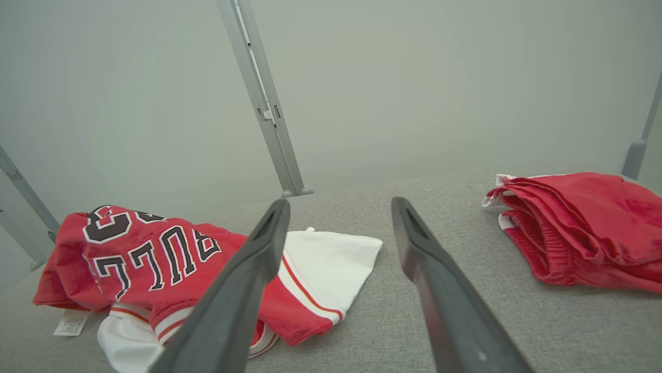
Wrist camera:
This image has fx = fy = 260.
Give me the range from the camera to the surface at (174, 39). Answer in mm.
approx. 651 mm
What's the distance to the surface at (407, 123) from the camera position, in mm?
approx. 684 mm
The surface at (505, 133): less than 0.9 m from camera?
yes
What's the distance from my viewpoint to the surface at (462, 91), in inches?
approx. 25.0 in
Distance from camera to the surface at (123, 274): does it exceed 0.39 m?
no
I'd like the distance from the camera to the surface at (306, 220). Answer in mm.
approx. 390 mm
